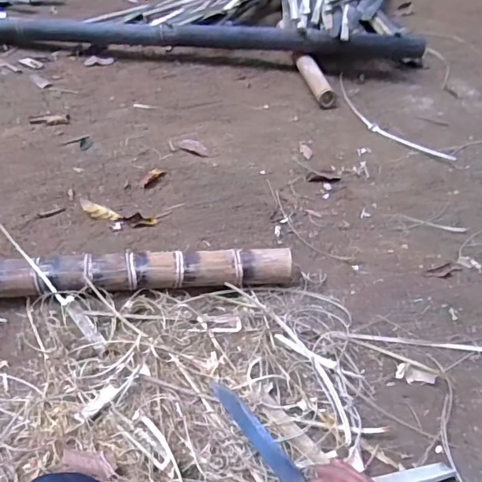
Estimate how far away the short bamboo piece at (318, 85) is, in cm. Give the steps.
Edges: (299, 55), (333, 108)
True size ≈ 21.7 cm
Apparent size = √((333 − 299)² + (108 − 55)²) = 63 px
Focal length ≈ 480 px
Distance = focal length × true size / apparent size = 480 × 21.7 / 63 = 165.3 cm
